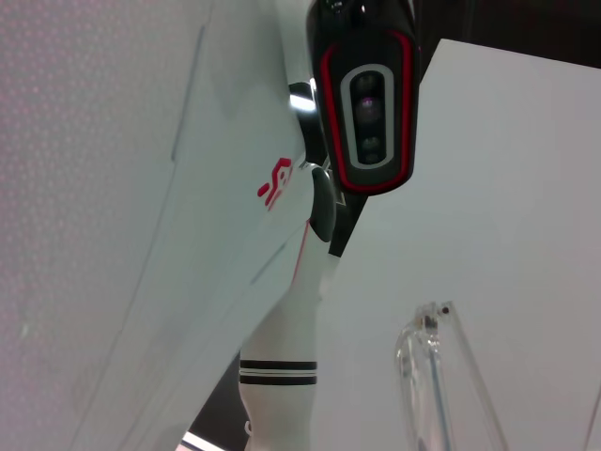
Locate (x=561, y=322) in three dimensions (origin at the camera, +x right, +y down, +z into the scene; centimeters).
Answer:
(35.7, 13.5, 80.6)

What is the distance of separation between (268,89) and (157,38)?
0.071 meters

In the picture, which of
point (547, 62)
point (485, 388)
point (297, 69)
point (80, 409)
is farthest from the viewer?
point (547, 62)

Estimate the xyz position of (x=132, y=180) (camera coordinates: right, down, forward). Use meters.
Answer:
(-0.058, -0.015, 0.190)

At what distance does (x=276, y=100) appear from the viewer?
0.251 m

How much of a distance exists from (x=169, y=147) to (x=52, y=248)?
0.172 ft

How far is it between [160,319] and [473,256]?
0.703m

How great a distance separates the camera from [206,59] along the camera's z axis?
0.652 feet

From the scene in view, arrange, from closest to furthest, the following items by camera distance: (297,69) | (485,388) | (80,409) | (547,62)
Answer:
(80,409) < (297,69) < (485,388) < (547,62)

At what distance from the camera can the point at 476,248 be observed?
34.42 inches

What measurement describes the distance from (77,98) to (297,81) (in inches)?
5.03

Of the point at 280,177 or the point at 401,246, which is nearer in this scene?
the point at 280,177

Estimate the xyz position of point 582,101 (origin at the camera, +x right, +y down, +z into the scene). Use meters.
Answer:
(0.445, -0.203, 0.926)

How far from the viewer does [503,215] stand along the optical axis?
34.87 inches

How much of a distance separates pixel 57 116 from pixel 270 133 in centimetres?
11.3

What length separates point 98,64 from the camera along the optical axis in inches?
6.39

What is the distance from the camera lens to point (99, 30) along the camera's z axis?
0.522ft

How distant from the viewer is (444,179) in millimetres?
931

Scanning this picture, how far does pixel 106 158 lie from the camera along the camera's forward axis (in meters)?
0.176

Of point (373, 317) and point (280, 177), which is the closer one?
point (280, 177)

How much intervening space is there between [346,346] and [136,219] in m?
0.692

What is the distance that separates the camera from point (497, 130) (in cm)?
94.2

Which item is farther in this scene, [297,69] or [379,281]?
[379,281]
